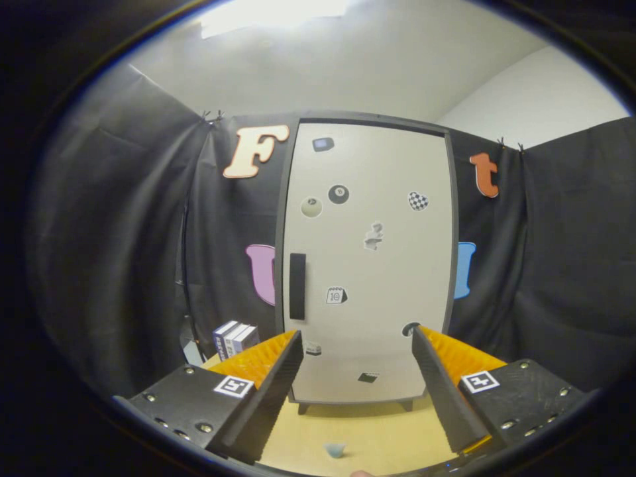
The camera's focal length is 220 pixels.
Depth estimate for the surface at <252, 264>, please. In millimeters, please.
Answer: Around 874 millimeters.
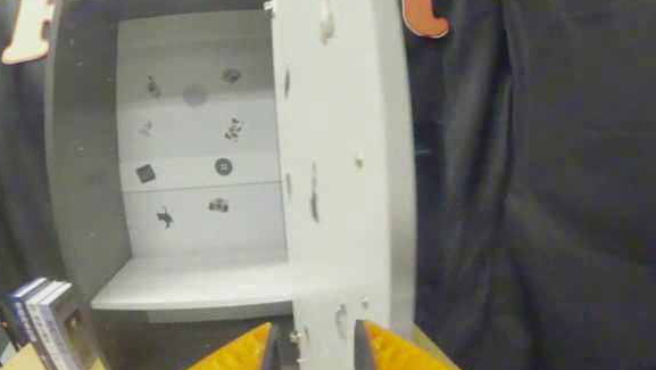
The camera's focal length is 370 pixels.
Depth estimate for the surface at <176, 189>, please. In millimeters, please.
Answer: Around 746 millimeters.
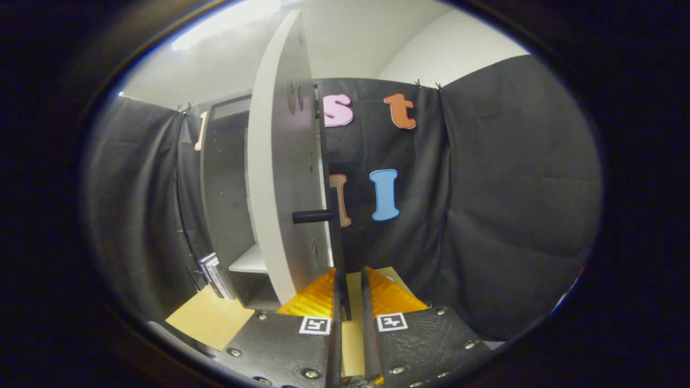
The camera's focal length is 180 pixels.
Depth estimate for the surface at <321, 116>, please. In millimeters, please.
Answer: Around 416 millimeters.
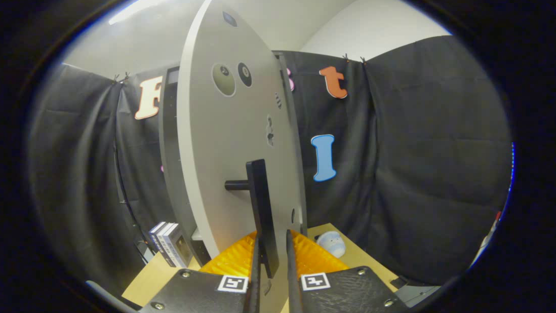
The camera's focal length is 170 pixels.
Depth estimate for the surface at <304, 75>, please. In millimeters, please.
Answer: Around 889 millimeters.
